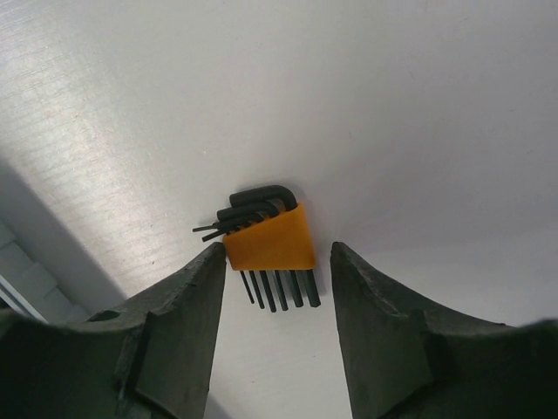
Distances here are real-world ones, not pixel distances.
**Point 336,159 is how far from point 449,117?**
4.5 centimeters.

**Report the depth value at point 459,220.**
14.4 centimeters.

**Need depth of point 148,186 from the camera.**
14.0 centimeters.

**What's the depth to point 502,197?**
14.0 centimeters.

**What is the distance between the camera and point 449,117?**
12.8 centimeters.

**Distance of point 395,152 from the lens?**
13.3 centimeters.

